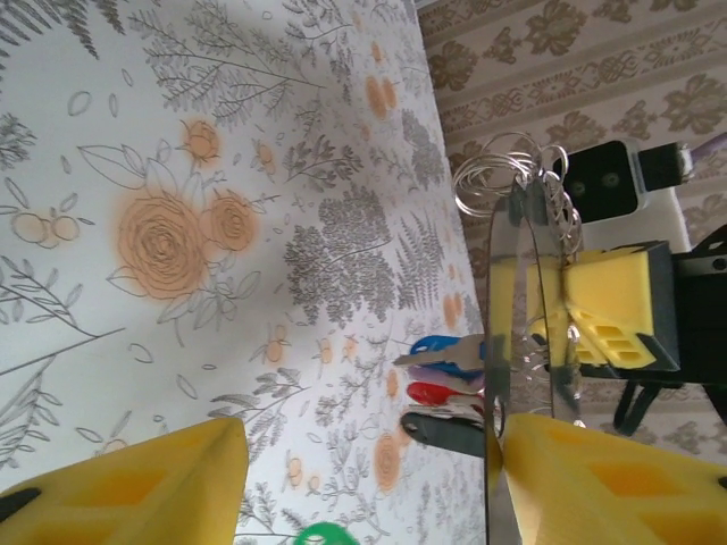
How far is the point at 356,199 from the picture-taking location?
0.335m

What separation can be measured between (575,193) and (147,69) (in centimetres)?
22.7

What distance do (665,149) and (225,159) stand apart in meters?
0.229

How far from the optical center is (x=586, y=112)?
0.566 meters

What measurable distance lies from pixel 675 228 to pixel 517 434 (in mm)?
213

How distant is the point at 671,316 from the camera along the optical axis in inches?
7.55

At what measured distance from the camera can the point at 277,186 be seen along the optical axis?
9.87 inches

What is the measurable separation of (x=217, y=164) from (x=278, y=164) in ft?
0.165

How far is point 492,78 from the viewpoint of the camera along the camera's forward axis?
60.5 cm

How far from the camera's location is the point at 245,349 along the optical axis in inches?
8.21

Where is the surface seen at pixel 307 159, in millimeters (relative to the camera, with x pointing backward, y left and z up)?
(-283, 38, 73)

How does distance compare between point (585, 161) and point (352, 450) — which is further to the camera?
point (352, 450)

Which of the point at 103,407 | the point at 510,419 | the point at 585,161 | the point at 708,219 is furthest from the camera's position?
the point at 708,219

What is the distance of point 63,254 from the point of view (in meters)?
0.142

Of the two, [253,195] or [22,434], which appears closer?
[22,434]

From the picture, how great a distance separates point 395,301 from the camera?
371mm

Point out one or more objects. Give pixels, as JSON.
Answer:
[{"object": "blue key", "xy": [445, 342]}]

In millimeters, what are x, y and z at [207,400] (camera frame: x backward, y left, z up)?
(-184, 67, -53)
